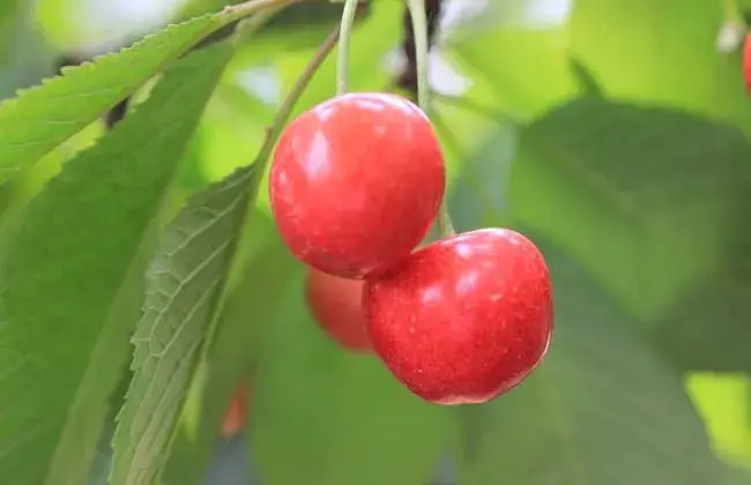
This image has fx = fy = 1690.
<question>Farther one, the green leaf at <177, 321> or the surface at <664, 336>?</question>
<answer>the surface at <664, 336></answer>
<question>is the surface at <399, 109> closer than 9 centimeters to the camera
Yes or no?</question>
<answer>no</answer>
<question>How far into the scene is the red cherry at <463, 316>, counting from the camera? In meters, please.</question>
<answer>0.206 meters</answer>
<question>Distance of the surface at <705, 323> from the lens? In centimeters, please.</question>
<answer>30.6 centimeters</answer>
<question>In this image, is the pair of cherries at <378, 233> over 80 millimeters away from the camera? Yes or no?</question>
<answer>yes</answer>
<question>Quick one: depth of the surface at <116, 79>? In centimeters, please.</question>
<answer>23.0 centimeters</answer>
